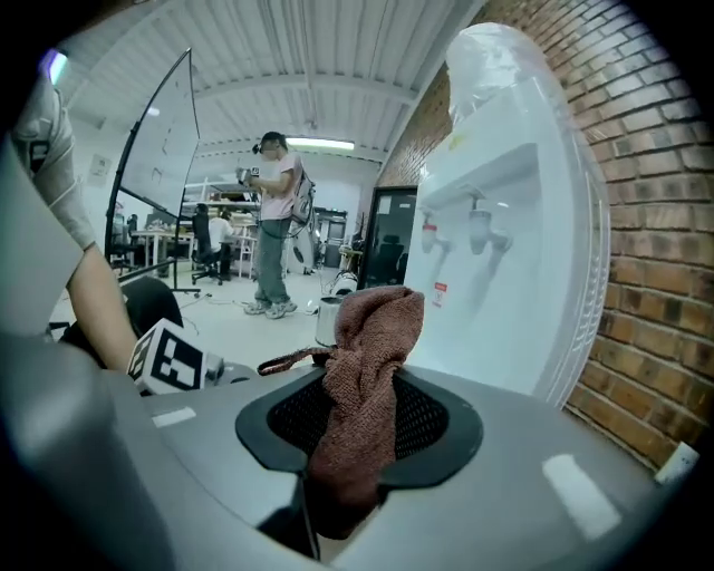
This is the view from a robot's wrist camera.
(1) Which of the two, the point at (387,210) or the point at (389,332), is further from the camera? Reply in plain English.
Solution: Comparing the point at (389,332) and the point at (387,210), the more distant object is the point at (387,210).
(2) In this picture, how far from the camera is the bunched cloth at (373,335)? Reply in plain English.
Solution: Seen from the camera, the bunched cloth at (373,335) lies at a depth of 93 millimeters.
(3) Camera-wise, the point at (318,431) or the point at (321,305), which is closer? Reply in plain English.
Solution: Measured from the camera, the closer of the point at (318,431) and the point at (321,305) is the point at (318,431).
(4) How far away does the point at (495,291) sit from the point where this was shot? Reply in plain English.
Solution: The point at (495,291) has a depth from the camera of 167 millimeters.
